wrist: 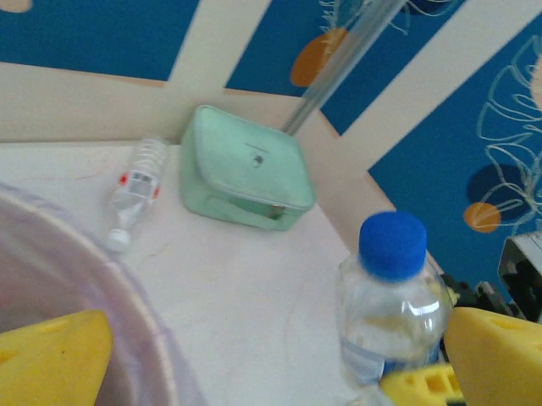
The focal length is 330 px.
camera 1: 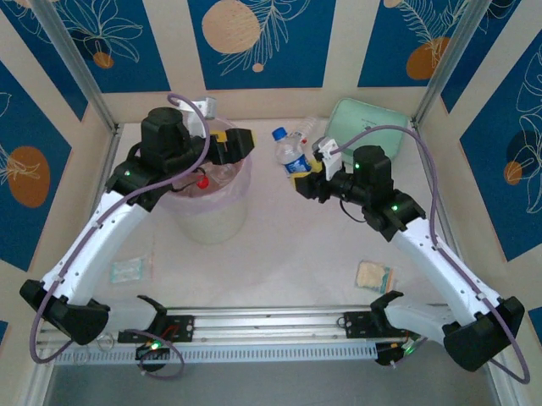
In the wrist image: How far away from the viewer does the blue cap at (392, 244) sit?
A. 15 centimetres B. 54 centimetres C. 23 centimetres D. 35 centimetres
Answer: A
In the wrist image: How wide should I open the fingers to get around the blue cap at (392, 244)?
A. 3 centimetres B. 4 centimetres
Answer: A
